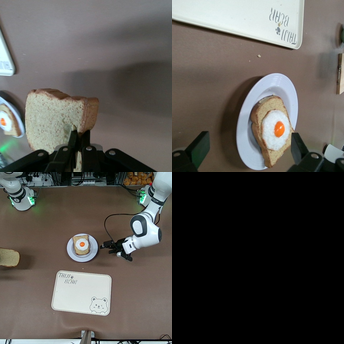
Query: Ranking the slice at (55,118) and pixel (98,85) by distance from the camera, which comes out farther? Reply in plain English.
Result: I'd go with pixel (98,85).
Query: Tell me how far into the scene pixel (105,76) sits, measured from the camera. [m] Roughly is fine. Reply in plain English.
Result: The depth is 0.30 m.
Query: What is the true 3D distance from the slice at (55,118) to pixel (147,29) (m)? Roughly is fine. Reply in plain English.
Result: 0.20 m or so.
Query: In the actual world, pixel (2,53) is how far from pixel (158,157) (m)? Roughly is fine. Reply in plain English.
Result: Just about 0.53 m.
